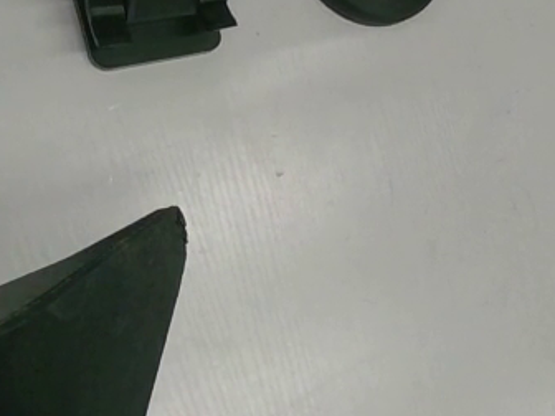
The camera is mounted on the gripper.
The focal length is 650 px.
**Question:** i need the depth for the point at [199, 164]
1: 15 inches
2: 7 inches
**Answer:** 1

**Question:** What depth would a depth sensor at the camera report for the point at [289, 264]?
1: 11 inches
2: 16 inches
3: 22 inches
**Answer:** 2

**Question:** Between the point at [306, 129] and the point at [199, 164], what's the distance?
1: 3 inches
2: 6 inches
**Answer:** 1

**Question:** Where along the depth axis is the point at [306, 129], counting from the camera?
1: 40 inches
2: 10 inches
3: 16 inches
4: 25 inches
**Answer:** 3

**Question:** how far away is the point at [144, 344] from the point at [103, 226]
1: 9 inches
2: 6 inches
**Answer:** 1

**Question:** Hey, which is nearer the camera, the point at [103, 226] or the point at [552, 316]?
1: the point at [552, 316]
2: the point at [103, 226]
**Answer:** 2

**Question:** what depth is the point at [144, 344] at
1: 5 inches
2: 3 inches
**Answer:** 1

